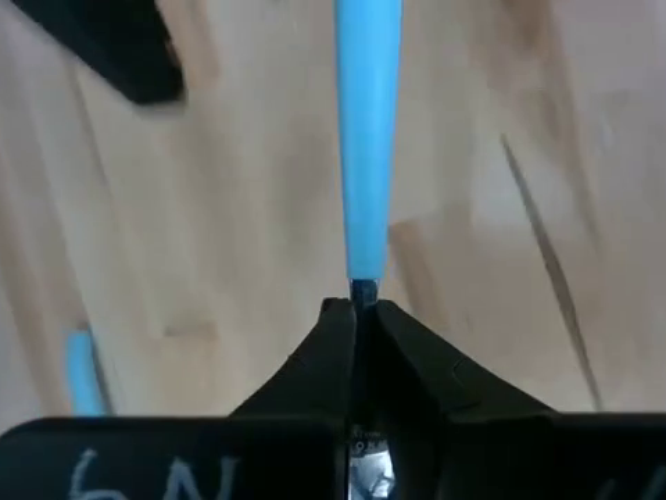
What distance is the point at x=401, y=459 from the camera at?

about 79 millimetres

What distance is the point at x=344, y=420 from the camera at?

about 59 millimetres

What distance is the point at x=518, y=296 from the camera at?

about 135 millimetres

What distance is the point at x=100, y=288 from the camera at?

about 233 millimetres

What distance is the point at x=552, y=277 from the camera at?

about 130 millimetres

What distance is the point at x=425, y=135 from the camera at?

about 144 millimetres

